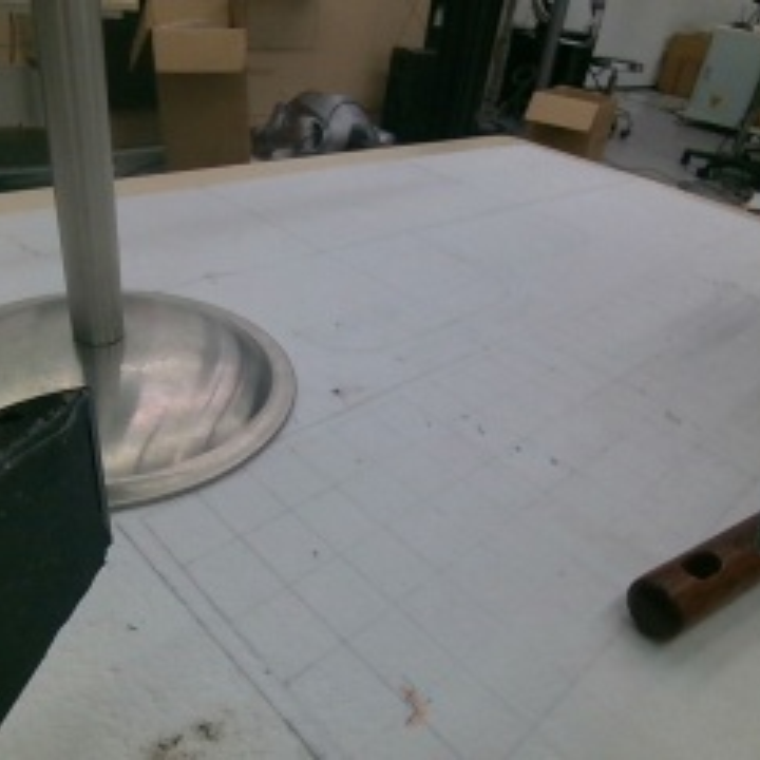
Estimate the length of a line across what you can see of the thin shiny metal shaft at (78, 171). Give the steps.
True size ≈ 1.8 cm
Opposite edges: (55, 173), (111, 169)
Size in the image = √((111 − 55)² + (173 − 169)²) = 56 px
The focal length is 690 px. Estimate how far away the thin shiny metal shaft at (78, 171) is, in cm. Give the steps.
Distance from the camera = focal length × true size ÷ size in the image = 690 × 1.8 ÷ 56 = 22.2 cm
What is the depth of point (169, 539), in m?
0.203
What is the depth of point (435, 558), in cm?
21.1
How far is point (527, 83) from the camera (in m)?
3.404
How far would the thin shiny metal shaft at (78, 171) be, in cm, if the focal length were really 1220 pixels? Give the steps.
Distance from the camera = focal length × true size ÷ size in the image = 1220 × 1.8 ÷ 56 = 39.2 cm
